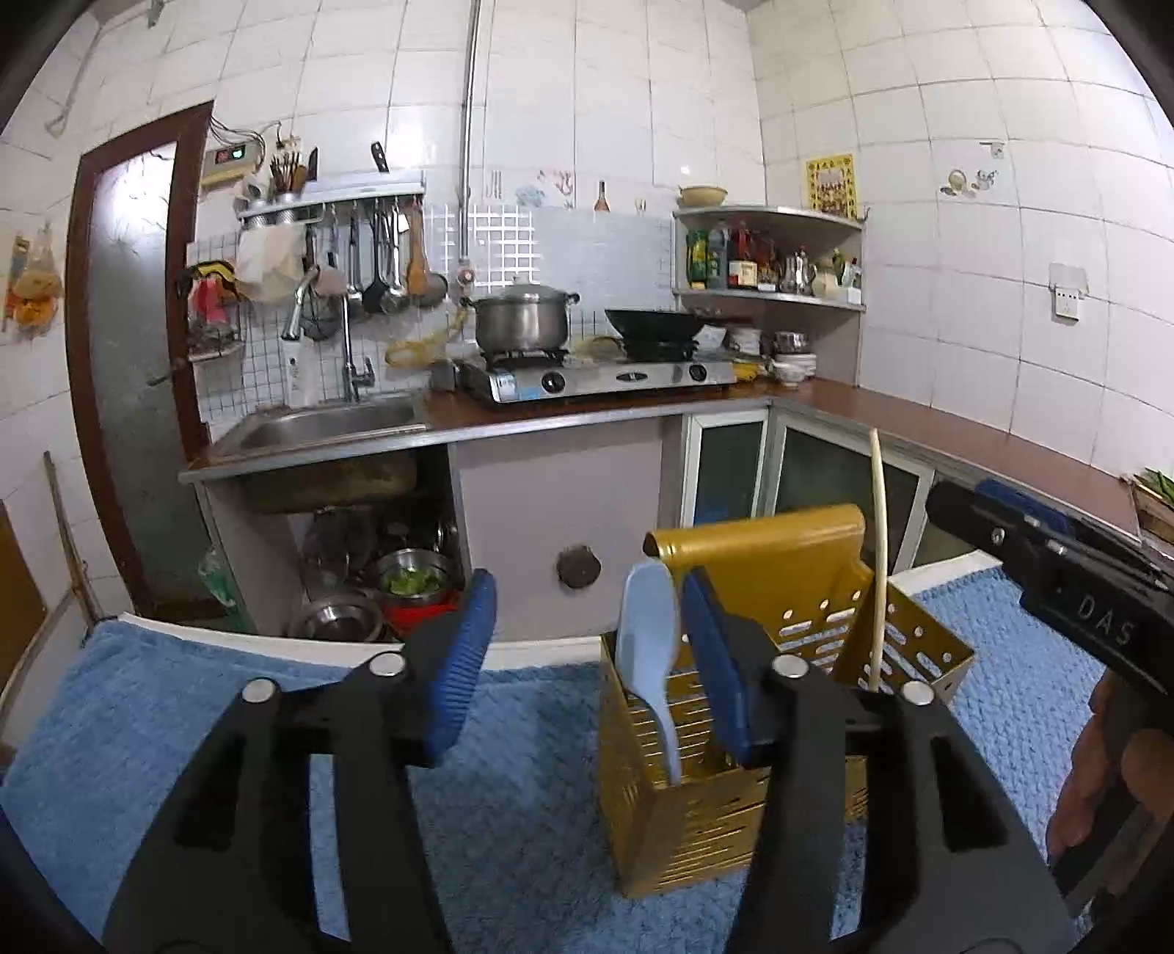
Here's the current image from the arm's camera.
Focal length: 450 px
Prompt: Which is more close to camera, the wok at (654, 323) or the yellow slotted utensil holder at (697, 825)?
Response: The yellow slotted utensil holder

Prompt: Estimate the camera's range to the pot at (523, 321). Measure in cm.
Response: 105.9 centimetres

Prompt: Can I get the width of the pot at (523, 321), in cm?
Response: 23.7 centimetres

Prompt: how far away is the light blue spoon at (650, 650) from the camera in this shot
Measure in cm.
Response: 15.1 centimetres

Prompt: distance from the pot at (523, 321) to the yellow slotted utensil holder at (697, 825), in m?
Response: 1.076 metres

